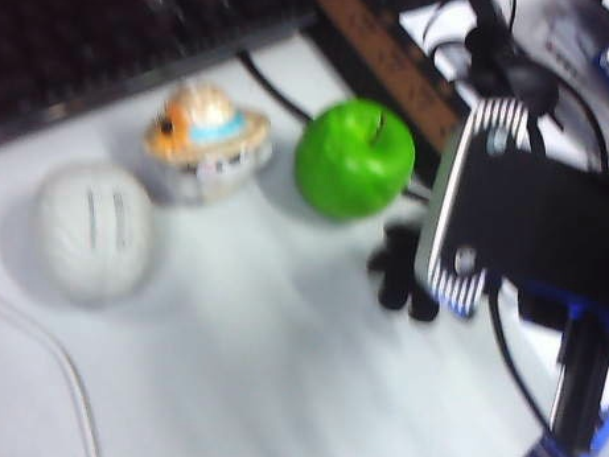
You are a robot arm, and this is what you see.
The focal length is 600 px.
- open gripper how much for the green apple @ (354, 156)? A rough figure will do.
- 8 centimetres
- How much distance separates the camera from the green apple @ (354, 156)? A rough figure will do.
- 38 centimetres
